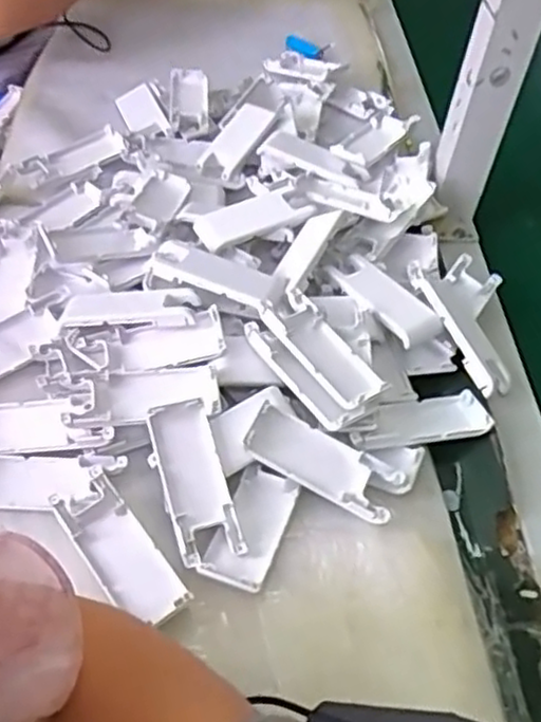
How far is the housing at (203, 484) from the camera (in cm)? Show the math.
Endpoints: (150, 412), (196, 567)
Actual span ≈ 10.3 cm
Span in pixels = √((196 - 150)² + (567 - 412)²) = 162 px
Focal length ≈ 740 px
Distance from the camera = focal length · actual span / span in pixels = 740 · 10.3 / 162 = 47.0 cm
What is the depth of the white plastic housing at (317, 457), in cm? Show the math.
Endpoints: (247, 433), (390, 516)
Actual span ≈ 10.9 cm
Span in pixels = √((390 - 247)² + (516 - 433)²) = 165 px
Distance from the camera = focal length · actual span / span in pixels = 740 · 10.9 / 165 = 48.9 cm
